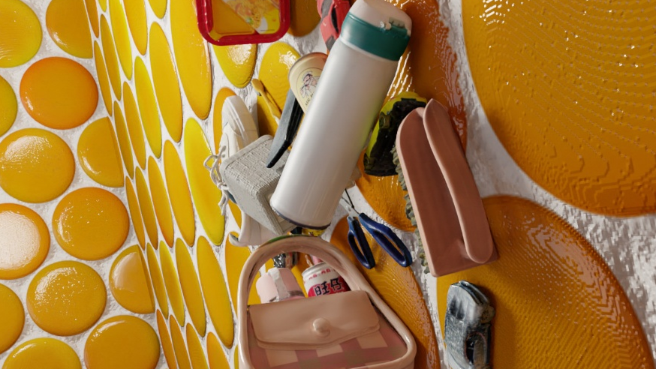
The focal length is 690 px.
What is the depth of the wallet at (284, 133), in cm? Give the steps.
Edge pixels: (292, 91), (268, 168)
True span across the line of sight ≈ 9.9 cm
Span in pixels = √((292 − 268)² + (168 − 91)²) = 81 px
Depth = focal length × true span / span in pixels = 690 × 9.9 / 81 = 84.3 cm
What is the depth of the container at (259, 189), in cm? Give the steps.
Edge pixels: (242, 148), (292, 229)
True span across the line of sight ≈ 12.5 cm
Span in pixels = √((292 − 242)² + (229 − 148)²) = 95 px
Depth = focal length × true span / span in pixels = 690 × 12.5 / 95 = 90.8 cm
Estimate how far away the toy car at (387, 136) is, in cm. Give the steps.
Edge pixels: (409, 92), (374, 176)
True span across the line of sight ≈ 8.7 cm
Span in pixels = √((409 − 374)² + (176 − 92)²) = 91 px
Depth = focal length × true span / span in pixels = 690 × 8.7 / 91 = 66.0 cm
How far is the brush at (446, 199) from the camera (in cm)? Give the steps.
Edge pixels: (418, 108), (464, 270)
True span across the line of sight ≈ 14.4 cm
Span in pixels = √((464 − 418)² + (270 − 108)²) = 168 px
Depth = focal length × true span / span in pixels = 690 × 14.4 / 168 = 59.1 cm
